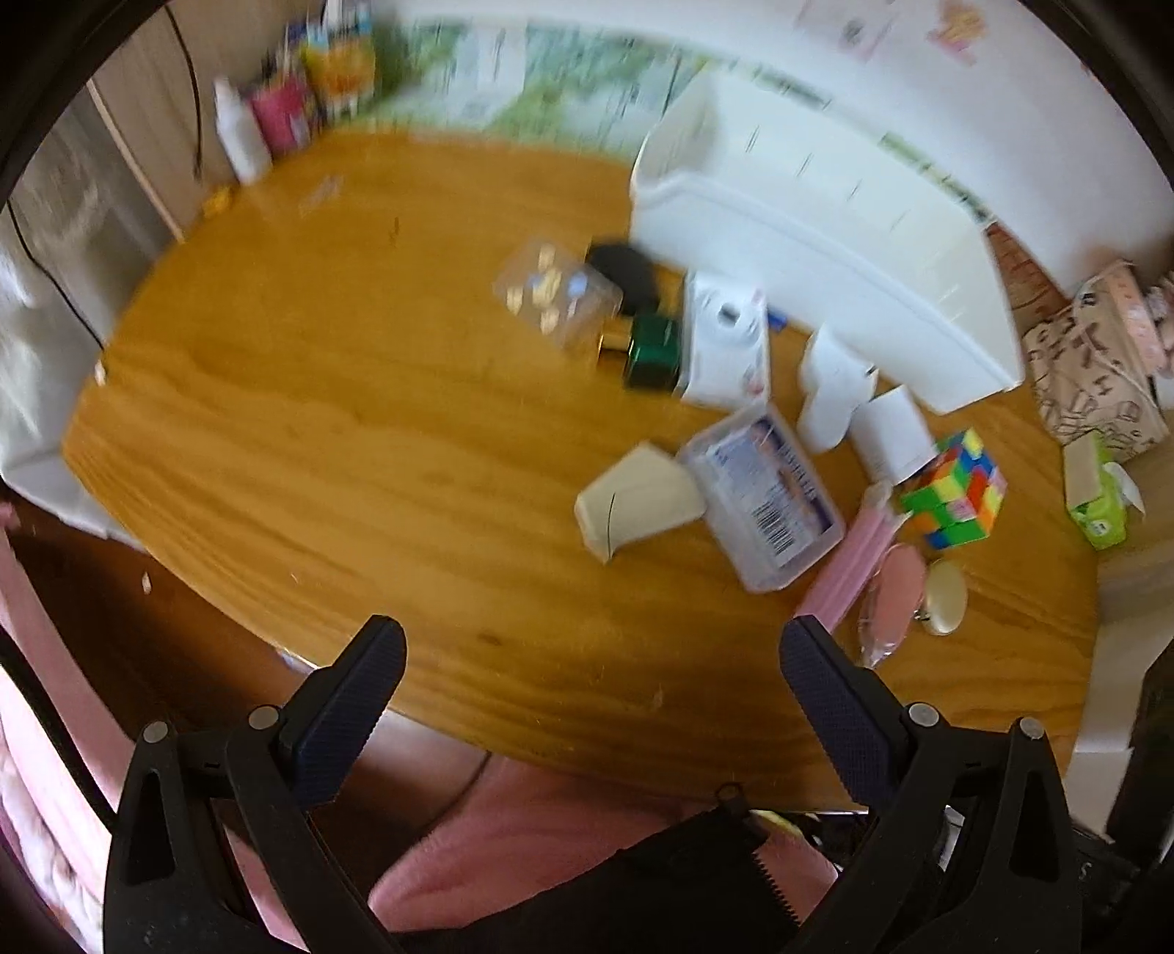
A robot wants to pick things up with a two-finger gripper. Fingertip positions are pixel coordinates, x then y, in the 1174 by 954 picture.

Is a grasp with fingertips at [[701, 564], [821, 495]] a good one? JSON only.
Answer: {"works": true}

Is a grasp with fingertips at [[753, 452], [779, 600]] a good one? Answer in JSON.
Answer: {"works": false, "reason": "finger_hits_object"}

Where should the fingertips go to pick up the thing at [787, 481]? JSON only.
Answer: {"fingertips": [[651, 424], [669, 569]]}

